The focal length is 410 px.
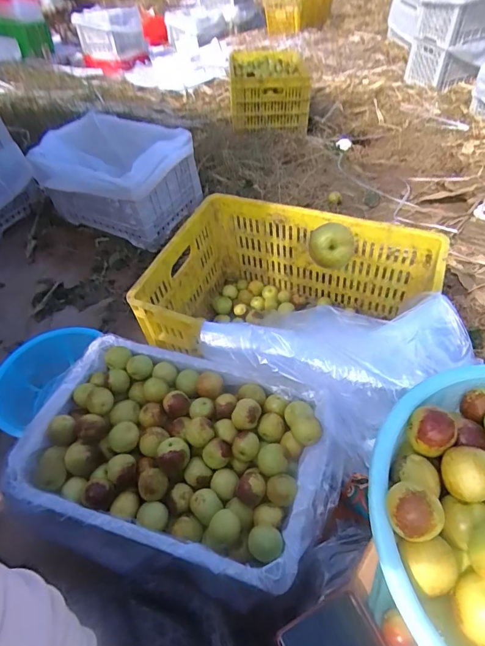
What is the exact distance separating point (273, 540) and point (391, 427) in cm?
24.8

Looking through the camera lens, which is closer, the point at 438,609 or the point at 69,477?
the point at 438,609

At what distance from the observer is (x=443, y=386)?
36.1cm

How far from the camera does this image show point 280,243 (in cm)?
96.7

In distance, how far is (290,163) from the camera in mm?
1581

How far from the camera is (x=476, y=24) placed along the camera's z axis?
7.071 feet

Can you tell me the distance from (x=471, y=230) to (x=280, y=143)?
0.91 meters

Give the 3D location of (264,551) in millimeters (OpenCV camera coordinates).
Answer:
(26, 272, 485)

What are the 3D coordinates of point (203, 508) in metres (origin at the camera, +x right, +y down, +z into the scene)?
(-0.052, 0.247, 0.540)

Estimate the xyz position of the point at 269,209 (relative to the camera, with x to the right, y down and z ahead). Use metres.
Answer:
(0.058, -0.249, 0.893)

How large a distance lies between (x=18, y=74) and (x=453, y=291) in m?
2.46

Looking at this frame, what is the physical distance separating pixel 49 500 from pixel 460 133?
2.25 m

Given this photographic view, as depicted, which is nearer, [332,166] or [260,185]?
[260,185]

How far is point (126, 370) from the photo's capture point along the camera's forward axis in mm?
686

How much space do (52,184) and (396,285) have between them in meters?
0.98

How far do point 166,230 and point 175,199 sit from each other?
99 mm

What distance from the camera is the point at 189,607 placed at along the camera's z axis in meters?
0.31

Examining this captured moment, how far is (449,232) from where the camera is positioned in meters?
1.21

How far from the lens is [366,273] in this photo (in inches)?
36.08

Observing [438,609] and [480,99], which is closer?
[438,609]

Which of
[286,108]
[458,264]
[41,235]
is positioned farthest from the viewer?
[286,108]

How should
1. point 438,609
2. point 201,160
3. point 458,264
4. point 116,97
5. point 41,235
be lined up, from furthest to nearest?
1. point 116,97
2. point 201,160
3. point 41,235
4. point 458,264
5. point 438,609

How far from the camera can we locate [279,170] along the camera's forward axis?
1491 mm
